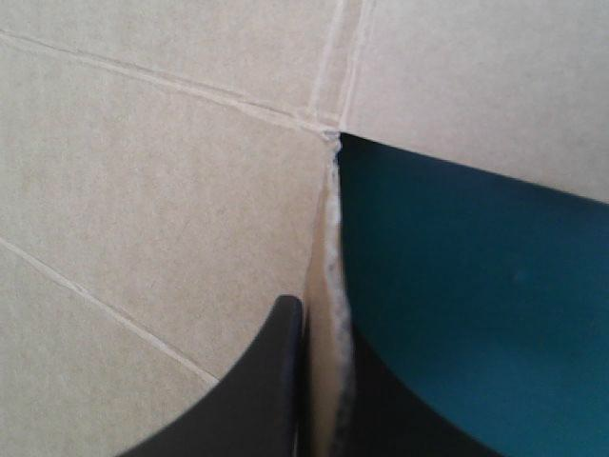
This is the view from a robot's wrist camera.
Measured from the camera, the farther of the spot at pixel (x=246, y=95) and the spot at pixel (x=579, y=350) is the spot at pixel (x=246, y=95).
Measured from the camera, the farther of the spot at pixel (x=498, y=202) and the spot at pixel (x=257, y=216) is the spot at pixel (x=257, y=216).
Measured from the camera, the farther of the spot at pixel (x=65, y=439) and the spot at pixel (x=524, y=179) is the spot at pixel (x=65, y=439).
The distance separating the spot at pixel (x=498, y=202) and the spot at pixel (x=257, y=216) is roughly 8.1 cm.
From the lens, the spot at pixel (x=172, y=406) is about 20.9 cm away.
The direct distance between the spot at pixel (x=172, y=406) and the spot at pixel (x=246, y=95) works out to 13.9 cm.
